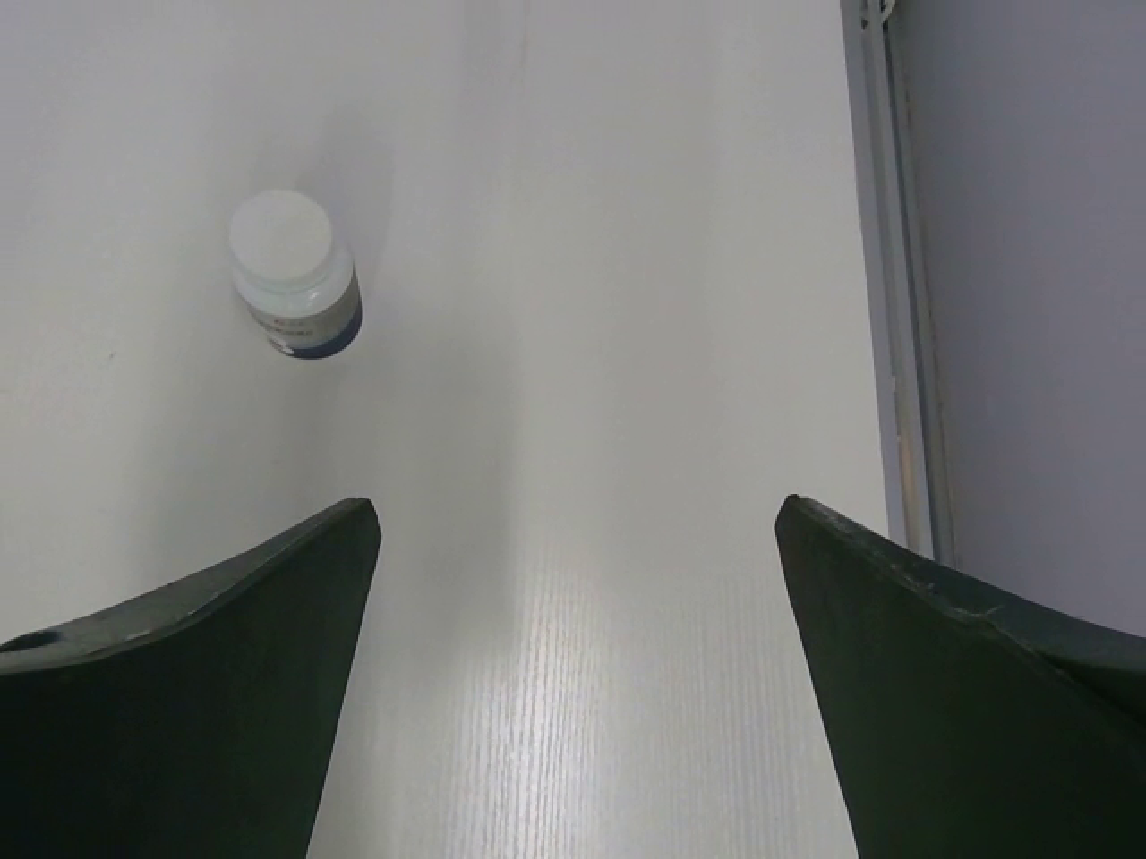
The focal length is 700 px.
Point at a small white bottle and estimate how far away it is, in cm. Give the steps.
Location: (292, 269)
Endpoints: (246, 303), (345, 244)
Apparent span = sqrt((345 - 246)**2 + (303 - 244)**2) = 115 px
Actual span ~ 4.8 cm
Distance from the camera = focal length * actual span / apparent span = 700 * 4.8 / 115 = 29.2 cm
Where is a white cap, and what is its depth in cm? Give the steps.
Location: (280, 231)
Endpoints: (230, 238), (332, 238)
Apparent span = 332 - 230 = 102 px
Actual span ~ 3.8 cm
Distance from the camera = focal length * actual span / apparent span = 700 * 3.8 / 102 = 26.1 cm
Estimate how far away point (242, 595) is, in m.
0.093
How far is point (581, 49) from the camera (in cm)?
42.6
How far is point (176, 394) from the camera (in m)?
0.333
